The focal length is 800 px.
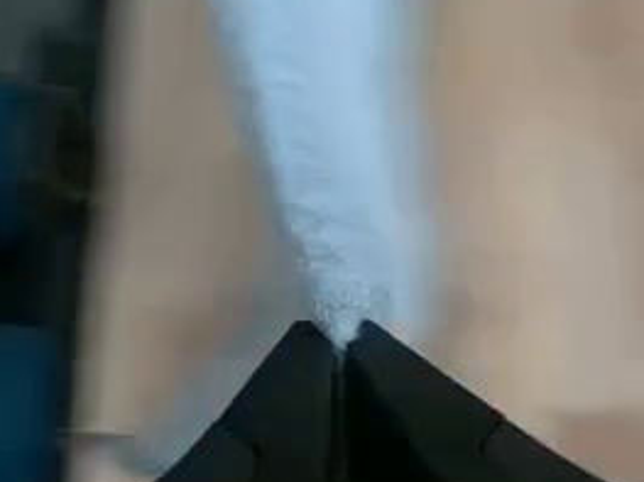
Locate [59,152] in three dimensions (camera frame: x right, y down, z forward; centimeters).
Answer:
(-11.9, -4.0, 35.1)

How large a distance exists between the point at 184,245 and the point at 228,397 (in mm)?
70

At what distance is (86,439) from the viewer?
331 millimetres

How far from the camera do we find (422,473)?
0.068m

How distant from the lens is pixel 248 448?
0.224 feet

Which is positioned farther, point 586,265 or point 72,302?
point 72,302

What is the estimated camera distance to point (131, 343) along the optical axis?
340 mm

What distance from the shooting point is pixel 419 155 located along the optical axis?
32.8 centimetres

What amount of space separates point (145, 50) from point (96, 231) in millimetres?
96

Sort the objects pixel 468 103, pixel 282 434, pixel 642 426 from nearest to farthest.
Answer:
pixel 282 434
pixel 642 426
pixel 468 103

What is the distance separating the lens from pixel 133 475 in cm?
32.1

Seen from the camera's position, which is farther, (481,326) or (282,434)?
(481,326)

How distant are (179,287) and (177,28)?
0.135 metres

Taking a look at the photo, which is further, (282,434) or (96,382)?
(96,382)

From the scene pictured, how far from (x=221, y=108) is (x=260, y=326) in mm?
106

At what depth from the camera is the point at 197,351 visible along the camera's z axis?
1.081 feet

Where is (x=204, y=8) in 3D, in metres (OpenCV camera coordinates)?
(-0.059, -0.116, 0.387)

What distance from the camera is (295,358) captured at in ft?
0.299

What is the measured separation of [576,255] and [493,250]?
30 millimetres

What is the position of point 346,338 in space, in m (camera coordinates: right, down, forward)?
(0.003, 0.012, 0.098)

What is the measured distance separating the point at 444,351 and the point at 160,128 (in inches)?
6.66

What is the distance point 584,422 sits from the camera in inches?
11.01

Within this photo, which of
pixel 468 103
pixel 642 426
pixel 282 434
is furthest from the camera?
pixel 468 103
